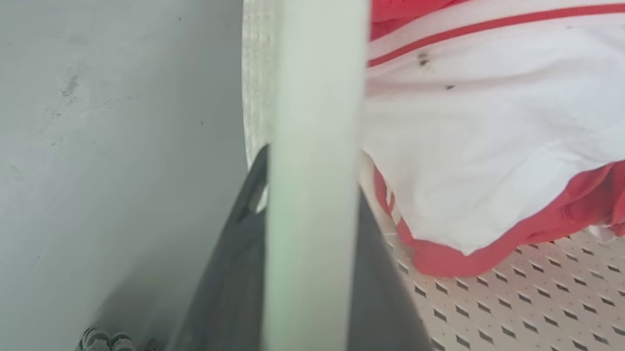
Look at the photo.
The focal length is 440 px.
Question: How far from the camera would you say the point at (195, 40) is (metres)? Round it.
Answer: 0.40 m

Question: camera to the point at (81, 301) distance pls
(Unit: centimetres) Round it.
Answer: 45 cm

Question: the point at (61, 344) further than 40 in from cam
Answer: No

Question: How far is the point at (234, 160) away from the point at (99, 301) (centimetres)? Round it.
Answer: 19 cm

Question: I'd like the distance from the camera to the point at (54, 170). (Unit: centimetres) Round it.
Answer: 40 cm

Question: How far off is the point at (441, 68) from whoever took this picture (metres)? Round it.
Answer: 0.21 m

